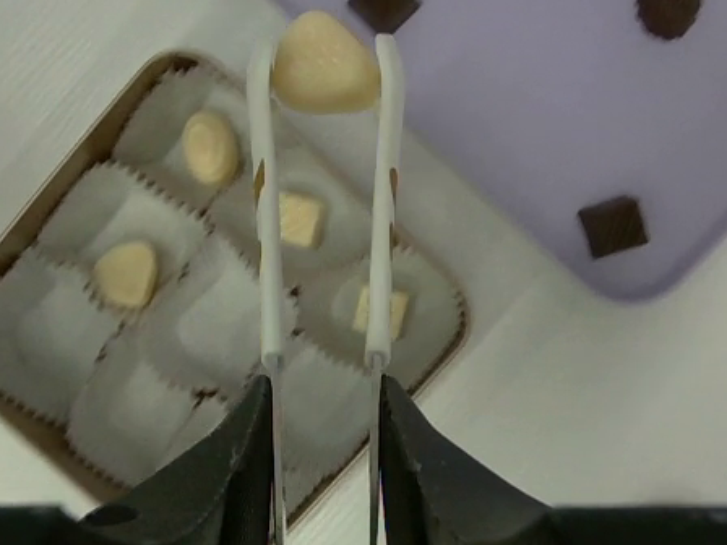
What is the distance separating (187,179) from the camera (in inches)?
12.35

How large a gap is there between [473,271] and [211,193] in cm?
13.8

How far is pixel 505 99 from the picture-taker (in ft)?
1.074

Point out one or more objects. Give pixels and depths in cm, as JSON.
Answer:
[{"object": "cream chocolate", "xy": [325, 64], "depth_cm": 17.5}, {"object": "box", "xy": [60, 188], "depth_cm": 28.8}]

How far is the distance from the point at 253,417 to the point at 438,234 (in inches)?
9.01

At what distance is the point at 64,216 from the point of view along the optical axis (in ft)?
0.995

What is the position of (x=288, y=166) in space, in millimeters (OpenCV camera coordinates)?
(-36, -50, 303)

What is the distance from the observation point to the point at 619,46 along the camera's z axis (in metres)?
0.327

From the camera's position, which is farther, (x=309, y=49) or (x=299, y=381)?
(x=299, y=381)

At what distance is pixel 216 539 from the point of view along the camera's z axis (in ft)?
0.214

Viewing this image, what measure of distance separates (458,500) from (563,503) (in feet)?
0.948

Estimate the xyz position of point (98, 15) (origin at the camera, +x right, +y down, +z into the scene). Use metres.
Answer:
(-0.137, -0.132, 0.324)

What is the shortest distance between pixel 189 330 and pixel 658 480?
257 mm

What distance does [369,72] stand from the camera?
17.7 cm

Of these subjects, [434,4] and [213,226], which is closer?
[213,226]

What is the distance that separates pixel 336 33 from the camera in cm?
17.6

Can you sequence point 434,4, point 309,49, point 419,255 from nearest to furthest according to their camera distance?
point 309,49 < point 419,255 < point 434,4

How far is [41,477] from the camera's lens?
33.2cm
